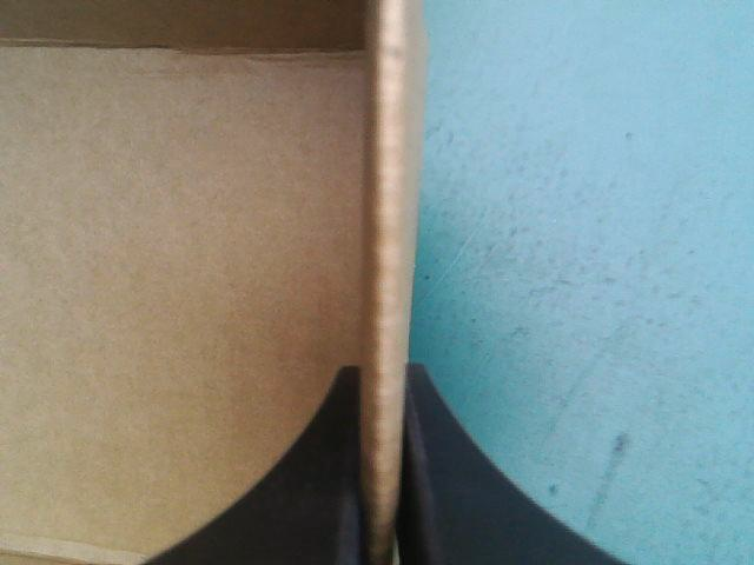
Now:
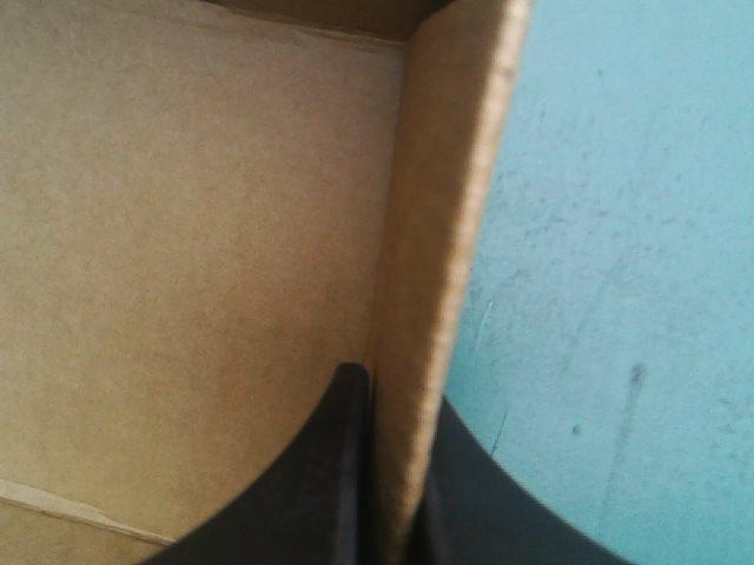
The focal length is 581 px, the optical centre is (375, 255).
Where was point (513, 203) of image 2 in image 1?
[521, 258]
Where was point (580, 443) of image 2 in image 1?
[555, 502]
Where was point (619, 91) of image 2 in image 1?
[644, 156]
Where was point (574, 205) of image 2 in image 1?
[582, 268]
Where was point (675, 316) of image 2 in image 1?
[668, 391]
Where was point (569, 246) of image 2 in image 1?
[571, 309]
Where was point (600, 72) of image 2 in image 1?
[627, 135]
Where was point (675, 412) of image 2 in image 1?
[653, 485]
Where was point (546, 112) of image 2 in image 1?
[566, 170]
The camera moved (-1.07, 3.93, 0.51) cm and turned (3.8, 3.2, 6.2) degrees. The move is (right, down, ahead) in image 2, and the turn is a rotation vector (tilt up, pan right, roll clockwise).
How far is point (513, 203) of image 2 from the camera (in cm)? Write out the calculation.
In image 1: (521, 258)
Lens distortion: small
Without the rotation = (521, 258) rotated by (-3.8, -3.2, -6.2) degrees = (489, 282)
Disparity in y = 282 - 203 = 79 px
Pixels from centre = 282 - 255 = 27 px
Depth = (focal length · move down - pixels from centre · move ahead) / disparity = (581 · 3.93 - 27 · 0.51) / 79 = (2283.33 - 13.77) / 79 = 2269.56 / 79 = 28.7 cm
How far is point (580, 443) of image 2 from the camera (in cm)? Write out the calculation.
In image 1: (555, 502)
Lens distortion: small
Without the rotation = (555, 502) rotated by (-3.8, -3.2, -6.2) degrees = (553, 524)
Disparity in y = 524 - 443 = 81 px
Pixels from centre = 524 - 255 = 269 px
Depth = (focal length · move down - pixels from centre · move ahead) / disparity = (581 · 3.93 - 269 · 0.51) / 81 = (2283.33 - 137.19) / 81 = 2146.14 / 81 = 26.5 cm
